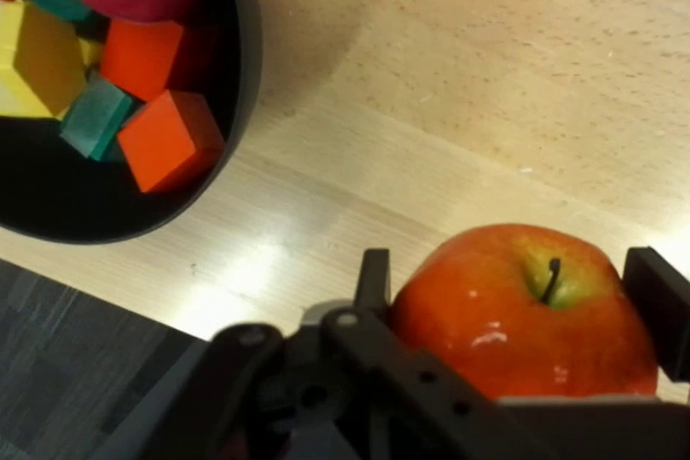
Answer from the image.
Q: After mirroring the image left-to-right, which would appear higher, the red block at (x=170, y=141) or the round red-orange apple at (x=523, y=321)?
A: the red block
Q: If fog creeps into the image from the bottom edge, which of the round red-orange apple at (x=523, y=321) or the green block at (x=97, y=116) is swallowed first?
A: the round red-orange apple
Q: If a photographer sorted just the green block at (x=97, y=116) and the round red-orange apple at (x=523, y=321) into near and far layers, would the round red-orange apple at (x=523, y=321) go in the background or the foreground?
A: the foreground
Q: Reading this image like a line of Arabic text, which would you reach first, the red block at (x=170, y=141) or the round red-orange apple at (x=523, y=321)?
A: the round red-orange apple
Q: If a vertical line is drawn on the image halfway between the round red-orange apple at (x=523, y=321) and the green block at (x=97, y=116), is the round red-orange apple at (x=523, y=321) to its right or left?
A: right
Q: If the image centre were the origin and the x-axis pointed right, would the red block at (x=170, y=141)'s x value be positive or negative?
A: negative
